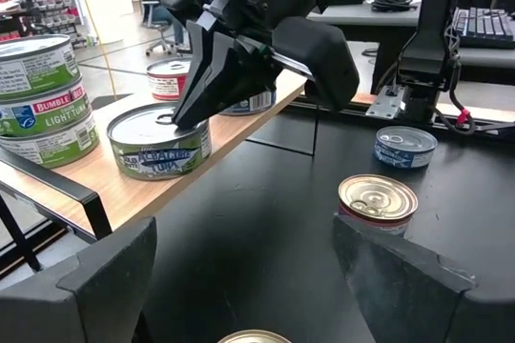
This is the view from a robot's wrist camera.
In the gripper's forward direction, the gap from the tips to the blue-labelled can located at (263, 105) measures 245 mm.
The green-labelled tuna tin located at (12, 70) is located 225 mm from the end effector's fingertips.
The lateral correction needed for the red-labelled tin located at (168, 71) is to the left.
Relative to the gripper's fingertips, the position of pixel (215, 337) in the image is lower.
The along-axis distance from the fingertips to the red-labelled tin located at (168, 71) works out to 314 mm.
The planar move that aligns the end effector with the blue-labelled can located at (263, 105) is 38 mm to the right and 11 mm up.
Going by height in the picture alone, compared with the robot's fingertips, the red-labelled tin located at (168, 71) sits higher.
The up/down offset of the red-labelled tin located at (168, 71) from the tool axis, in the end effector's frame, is 44 mm up.
